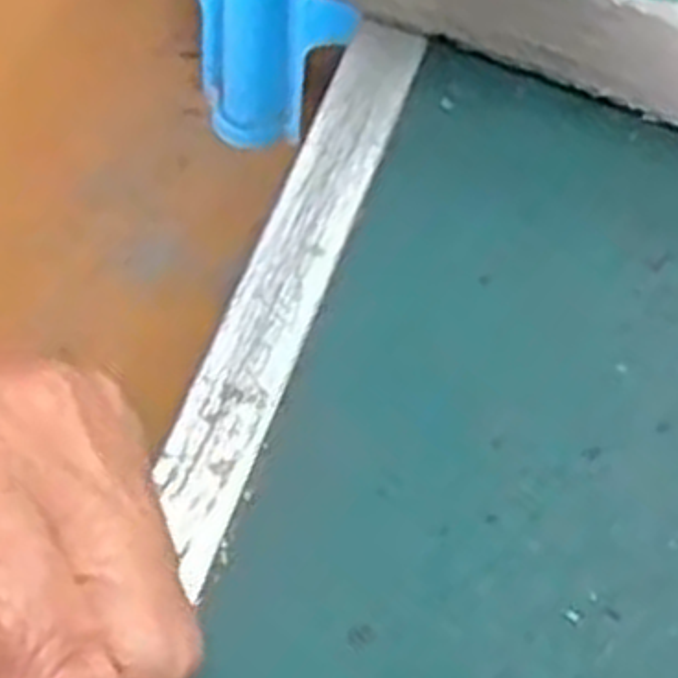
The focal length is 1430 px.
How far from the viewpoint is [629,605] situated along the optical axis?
282mm

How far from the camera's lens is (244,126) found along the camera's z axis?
1377 millimetres

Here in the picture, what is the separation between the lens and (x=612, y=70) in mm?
347

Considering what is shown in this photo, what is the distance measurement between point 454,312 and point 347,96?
70 millimetres

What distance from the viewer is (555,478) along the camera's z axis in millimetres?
299

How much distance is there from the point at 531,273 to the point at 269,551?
91 millimetres

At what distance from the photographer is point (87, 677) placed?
21.8 centimetres

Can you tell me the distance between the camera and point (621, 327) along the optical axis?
31.9cm

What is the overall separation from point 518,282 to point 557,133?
0.160 ft

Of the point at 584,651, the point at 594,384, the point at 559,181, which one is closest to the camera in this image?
the point at 584,651

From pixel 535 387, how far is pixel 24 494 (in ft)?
0.416

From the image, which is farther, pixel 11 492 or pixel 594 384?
pixel 594 384

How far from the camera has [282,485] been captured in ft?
0.985

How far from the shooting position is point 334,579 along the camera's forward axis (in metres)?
0.286

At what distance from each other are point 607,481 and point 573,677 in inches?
1.69

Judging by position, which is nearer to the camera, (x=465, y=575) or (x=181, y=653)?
(x=181, y=653)

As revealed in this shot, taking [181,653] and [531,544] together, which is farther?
[531,544]

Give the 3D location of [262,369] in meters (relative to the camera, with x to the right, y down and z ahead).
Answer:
(-0.017, 0.006, 0.313)

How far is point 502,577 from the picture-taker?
286 millimetres

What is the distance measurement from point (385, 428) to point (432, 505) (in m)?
0.021

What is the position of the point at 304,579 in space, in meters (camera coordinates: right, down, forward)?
(-0.007, 0.047, 0.286)

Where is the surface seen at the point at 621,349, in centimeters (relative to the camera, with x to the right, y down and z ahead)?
(6.2, 0.2, 31.6)

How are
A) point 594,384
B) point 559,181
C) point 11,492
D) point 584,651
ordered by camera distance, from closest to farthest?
point 11,492 → point 584,651 → point 594,384 → point 559,181
